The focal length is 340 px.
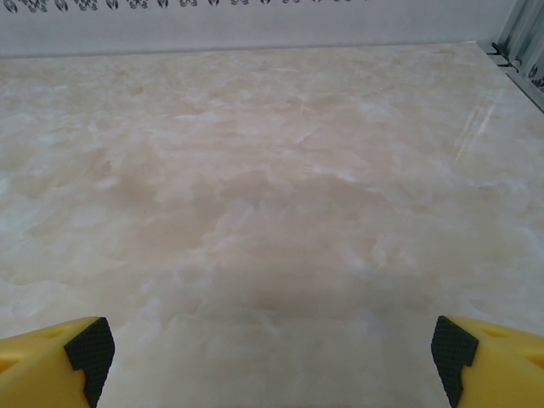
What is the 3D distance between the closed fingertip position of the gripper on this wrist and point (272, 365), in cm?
7.8

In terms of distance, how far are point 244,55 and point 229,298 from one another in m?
0.293

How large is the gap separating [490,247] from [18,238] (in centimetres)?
29.8

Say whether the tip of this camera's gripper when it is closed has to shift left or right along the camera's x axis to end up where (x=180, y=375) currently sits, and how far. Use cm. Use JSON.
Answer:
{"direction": "left", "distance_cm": 4.4}

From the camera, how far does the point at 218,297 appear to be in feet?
0.605

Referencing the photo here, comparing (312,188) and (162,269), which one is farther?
(312,188)

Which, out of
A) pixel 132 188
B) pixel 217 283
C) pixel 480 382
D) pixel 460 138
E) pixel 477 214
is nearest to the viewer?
pixel 480 382

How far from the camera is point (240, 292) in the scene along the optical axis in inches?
7.32

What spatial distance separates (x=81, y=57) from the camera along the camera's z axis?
0.385m

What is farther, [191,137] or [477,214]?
[191,137]

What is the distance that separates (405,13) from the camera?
1.298 feet

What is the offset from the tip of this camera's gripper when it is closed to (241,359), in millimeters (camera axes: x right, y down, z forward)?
(-15, 39, 69)

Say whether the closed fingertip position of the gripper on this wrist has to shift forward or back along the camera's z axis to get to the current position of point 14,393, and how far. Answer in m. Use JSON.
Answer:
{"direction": "back", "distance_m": 0.032}

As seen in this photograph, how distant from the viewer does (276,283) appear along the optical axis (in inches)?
7.43

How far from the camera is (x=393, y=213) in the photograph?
0.720 feet

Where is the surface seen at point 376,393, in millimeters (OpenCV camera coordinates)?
(48, 85, 151)

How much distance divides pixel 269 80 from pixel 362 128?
0.382ft

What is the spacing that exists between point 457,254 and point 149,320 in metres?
0.180

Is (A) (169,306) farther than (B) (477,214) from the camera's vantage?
No

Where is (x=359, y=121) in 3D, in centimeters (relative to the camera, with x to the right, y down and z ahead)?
(7.5, -7.4, 28.7)

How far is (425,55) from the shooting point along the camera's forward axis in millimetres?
365

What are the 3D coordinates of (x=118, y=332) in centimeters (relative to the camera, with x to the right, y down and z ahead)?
(-8.0, 6.5, 17.3)

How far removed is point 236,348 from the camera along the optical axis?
0.545ft

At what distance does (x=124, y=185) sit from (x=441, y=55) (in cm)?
35.2

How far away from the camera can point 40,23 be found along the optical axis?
40.0cm

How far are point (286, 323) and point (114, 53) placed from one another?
1.284 ft

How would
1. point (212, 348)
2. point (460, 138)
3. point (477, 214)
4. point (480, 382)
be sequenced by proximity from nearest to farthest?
point (480, 382), point (212, 348), point (477, 214), point (460, 138)
